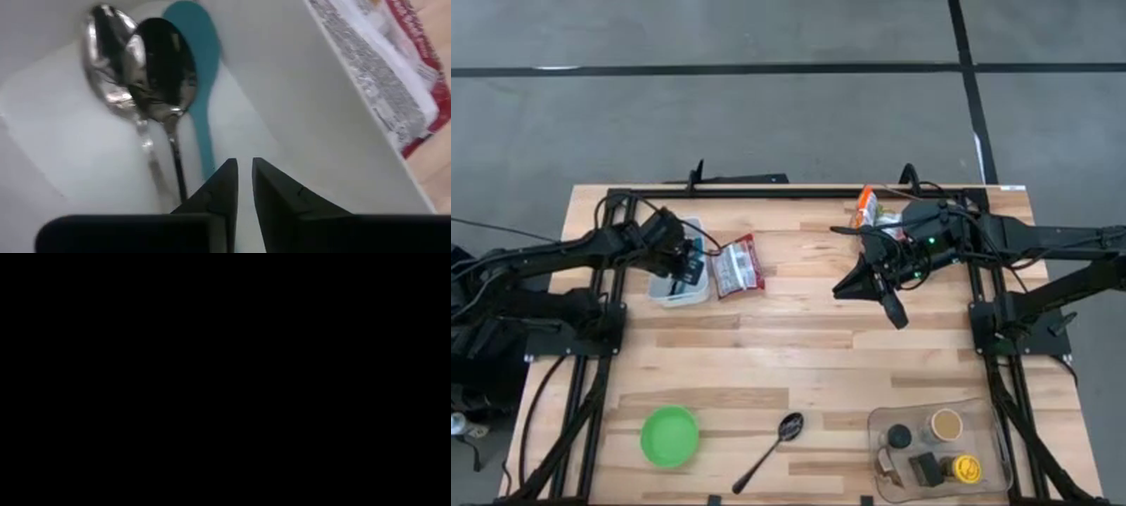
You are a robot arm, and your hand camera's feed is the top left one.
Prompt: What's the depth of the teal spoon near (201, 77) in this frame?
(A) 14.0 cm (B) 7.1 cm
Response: A

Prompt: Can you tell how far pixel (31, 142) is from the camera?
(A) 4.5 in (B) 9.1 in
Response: A

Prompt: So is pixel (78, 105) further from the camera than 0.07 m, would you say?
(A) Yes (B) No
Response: A

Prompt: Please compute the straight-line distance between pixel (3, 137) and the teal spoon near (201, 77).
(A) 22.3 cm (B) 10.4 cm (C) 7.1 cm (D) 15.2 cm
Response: B

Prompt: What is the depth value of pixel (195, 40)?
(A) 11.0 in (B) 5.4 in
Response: B

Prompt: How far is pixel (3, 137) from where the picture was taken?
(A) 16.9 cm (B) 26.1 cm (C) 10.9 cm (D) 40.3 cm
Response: C

